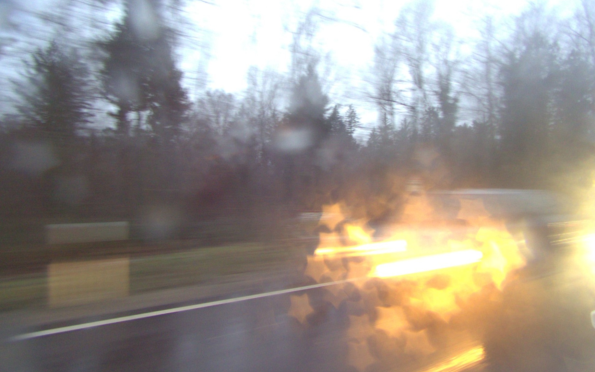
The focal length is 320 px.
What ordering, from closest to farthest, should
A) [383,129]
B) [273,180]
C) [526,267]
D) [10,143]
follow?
[526,267] → [10,143] → [383,129] → [273,180]

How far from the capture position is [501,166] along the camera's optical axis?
73.0 feet

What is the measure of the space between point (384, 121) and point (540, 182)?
1348 cm

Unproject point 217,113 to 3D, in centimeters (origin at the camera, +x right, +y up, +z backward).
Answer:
(-377, 325, -1493)

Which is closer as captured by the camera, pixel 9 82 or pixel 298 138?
pixel 9 82

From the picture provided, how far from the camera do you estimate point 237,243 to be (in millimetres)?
8940

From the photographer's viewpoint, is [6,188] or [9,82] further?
[6,188]

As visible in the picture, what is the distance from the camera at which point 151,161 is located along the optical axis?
19775mm

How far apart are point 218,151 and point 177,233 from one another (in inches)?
232

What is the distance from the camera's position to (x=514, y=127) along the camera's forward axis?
21.6 m

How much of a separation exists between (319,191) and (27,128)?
37.0 metres

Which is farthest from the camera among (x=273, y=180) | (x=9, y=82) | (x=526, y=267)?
(x=273, y=180)

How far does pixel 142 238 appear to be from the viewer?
919 centimetres

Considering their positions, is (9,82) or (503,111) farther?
(503,111)

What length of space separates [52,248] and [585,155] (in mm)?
39658

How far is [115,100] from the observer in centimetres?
2048

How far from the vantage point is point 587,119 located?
29.7m

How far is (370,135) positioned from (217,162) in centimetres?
1127

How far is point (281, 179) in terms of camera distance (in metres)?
26.2

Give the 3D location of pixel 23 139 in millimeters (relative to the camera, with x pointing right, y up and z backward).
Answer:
(-10149, 1652, -11816)

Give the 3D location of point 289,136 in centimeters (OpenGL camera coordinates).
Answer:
(-69, 398, -2668)

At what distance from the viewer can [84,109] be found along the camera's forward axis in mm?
16302

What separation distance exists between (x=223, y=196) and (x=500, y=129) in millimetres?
19733
